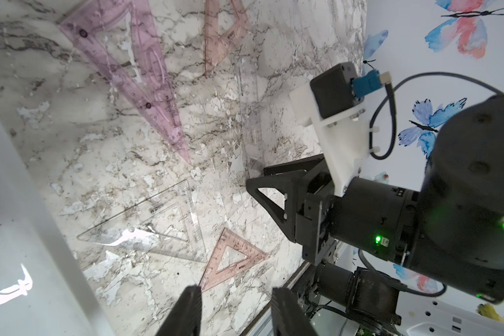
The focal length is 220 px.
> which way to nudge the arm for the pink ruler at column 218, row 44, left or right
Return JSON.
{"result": "left"}
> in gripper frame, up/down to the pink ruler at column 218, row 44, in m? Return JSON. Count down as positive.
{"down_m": -0.097}
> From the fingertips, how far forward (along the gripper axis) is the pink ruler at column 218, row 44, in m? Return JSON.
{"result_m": 0.169}
